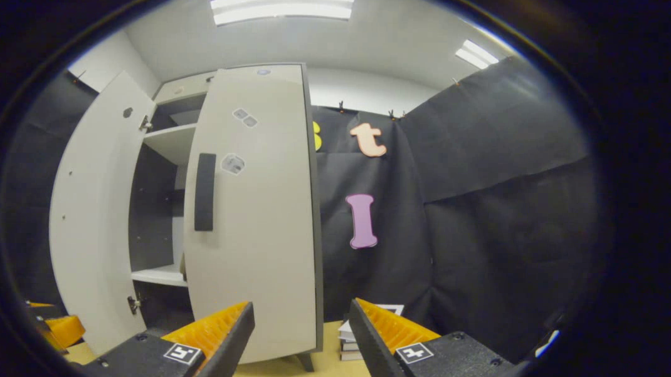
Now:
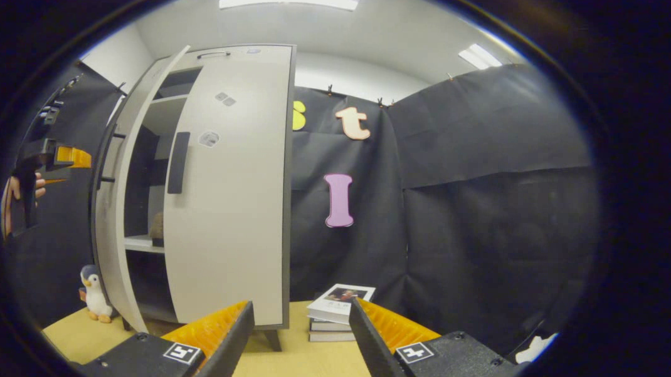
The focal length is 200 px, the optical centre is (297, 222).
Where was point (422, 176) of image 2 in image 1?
[442, 188]
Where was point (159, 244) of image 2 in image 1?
[185, 277]
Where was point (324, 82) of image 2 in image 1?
[335, 98]
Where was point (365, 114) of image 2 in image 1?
[379, 129]
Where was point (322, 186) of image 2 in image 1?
[344, 208]
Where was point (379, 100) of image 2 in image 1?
[390, 113]
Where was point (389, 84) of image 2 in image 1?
[399, 95]
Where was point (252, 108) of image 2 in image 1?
[273, 137]
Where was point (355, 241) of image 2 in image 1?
[380, 260]
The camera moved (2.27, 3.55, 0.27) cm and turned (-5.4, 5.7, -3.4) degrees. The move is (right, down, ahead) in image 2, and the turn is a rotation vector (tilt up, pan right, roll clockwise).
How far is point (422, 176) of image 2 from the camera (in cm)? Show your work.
Same point in image 1: (442, 188)
Lens distortion: too large to triangulate
Estimated depth ≈ 87.2 cm
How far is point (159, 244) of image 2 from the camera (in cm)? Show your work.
Same point in image 1: (185, 277)
Lens distortion: too large to triangulate
Estimated depth ≈ 36.9 cm
